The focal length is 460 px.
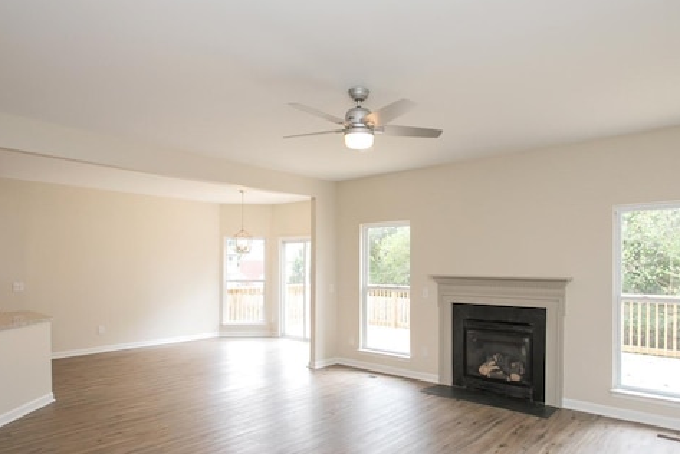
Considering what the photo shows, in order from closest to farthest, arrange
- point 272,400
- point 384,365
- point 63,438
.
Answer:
point 63,438, point 272,400, point 384,365

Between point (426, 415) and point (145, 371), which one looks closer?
point (426, 415)

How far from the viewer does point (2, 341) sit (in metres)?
4.36

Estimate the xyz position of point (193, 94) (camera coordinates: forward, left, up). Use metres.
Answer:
(3.50, 1.06, 0.96)

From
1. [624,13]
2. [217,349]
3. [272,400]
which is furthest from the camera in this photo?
[217,349]

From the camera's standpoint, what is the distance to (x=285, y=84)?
323 cm

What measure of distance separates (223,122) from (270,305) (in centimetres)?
584

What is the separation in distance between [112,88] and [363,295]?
4.27 m

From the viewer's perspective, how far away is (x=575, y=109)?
3671mm

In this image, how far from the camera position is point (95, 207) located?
311 inches

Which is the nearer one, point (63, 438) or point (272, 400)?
point (63, 438)

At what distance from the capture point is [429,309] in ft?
19.2

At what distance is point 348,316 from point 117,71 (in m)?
4.63

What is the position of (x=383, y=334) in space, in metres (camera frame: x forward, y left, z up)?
(6.49, -0.62, -1.54)

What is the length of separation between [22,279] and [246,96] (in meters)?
5.61

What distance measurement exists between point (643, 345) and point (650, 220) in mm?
1198

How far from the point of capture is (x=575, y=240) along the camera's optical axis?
462 cm

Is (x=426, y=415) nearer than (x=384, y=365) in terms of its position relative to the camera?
Yes

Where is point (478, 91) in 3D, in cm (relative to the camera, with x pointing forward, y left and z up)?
(331, -99, 96)

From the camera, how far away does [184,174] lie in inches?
204

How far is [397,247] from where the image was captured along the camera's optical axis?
6.33 metres

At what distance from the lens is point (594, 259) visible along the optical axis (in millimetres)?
4481

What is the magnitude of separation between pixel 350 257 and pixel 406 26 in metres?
4.63
